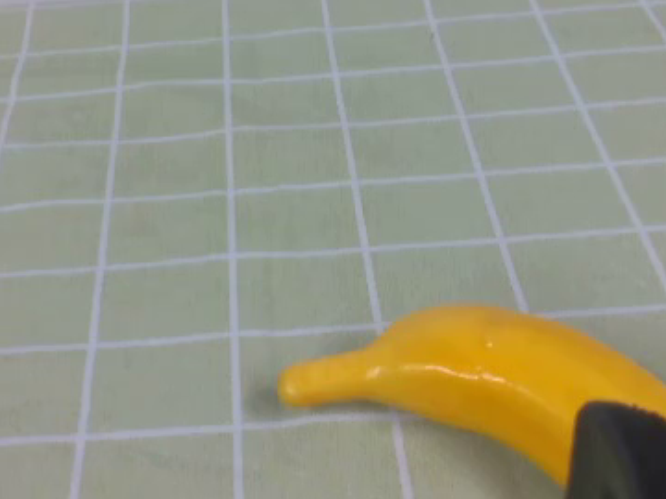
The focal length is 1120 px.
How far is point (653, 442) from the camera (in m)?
0.10
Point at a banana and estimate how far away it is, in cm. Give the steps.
Pixel: (511, 376)
Opposite edges: (469, 430), (505, 310)
Apparent size = √((505 - 469)² + (430 - 310)²) = 125 px
Real size ≈ 3.7 cm
Distance from the camera = focal length · real size / apparent size = 1120 · 3.7 / 125 = 33.2 cm
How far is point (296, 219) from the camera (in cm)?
42.7
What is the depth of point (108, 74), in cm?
51.9
